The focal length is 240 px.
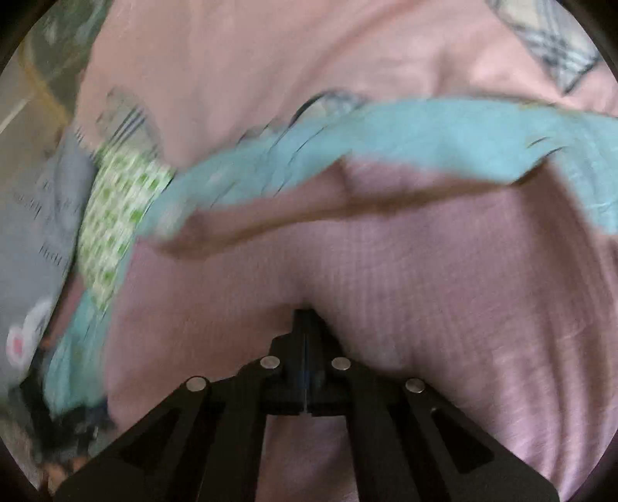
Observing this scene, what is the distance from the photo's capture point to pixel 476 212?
0.288 feet

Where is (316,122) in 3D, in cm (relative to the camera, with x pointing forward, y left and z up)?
(20.9, -1.0, 13.0)

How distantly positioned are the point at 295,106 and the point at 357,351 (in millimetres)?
237

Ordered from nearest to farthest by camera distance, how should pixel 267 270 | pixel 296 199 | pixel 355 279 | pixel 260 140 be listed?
pixel 355 279
pixel 267 270
pixel 296 199
pixel 260 140

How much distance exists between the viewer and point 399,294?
0.088 metres

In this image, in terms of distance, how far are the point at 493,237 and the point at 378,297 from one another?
0.059 metres

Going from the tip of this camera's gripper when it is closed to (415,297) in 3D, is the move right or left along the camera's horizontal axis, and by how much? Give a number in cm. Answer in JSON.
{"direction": "right", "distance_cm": 4.1}

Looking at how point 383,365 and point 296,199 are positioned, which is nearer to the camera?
point 383,365

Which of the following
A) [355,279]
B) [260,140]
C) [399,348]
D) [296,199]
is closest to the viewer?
[399,348]

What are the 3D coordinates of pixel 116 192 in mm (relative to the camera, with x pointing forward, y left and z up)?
(357, 387, 127)

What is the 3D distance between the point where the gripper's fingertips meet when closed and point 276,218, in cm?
7.7

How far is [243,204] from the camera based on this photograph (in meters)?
0.207

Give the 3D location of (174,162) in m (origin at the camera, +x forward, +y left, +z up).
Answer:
(0.350, 0.232, 0.163)

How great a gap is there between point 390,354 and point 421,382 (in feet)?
0.057

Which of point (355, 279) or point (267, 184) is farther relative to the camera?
point (267, 184)

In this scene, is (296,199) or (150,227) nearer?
(296,199)

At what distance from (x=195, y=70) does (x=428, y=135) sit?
24.6 centimetres

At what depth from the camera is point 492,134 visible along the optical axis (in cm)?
11.4

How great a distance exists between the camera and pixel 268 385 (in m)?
0.071

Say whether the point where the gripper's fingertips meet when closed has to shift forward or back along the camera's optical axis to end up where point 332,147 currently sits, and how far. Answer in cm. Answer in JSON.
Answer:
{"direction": "forward", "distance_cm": 5.0}

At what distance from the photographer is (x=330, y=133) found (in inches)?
7.47

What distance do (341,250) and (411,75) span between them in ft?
0.597

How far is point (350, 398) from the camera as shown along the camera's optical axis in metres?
0.063

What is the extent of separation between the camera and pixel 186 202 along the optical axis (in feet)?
0.950

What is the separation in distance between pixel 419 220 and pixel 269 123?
22.2 centimetres

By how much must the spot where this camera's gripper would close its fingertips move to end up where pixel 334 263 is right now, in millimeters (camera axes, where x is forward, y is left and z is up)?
(-20, -12, 32)

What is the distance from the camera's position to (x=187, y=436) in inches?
1.70
